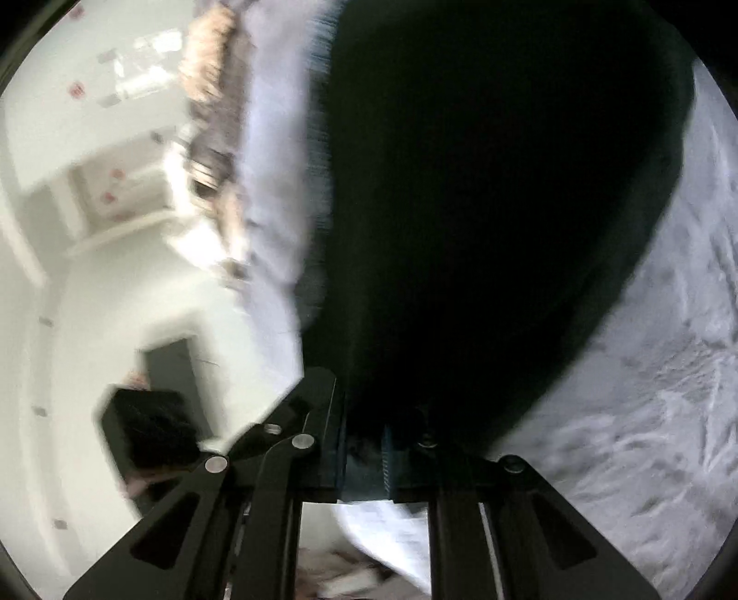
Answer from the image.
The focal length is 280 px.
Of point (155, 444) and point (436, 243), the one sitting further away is point (155, 444).
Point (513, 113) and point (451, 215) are 4 cm apart.
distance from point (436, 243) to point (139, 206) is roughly 275 cm
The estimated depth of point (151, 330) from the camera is 142 cm.
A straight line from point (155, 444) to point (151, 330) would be 178 cm long.
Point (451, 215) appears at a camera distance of 9 cm.
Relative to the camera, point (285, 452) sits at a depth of 8 cm.
